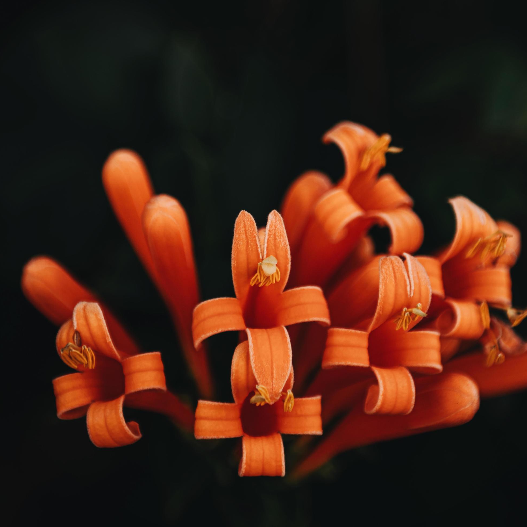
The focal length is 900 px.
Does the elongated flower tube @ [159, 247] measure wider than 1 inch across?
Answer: No
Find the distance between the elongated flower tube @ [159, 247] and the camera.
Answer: Estimated at 7.0 inches.
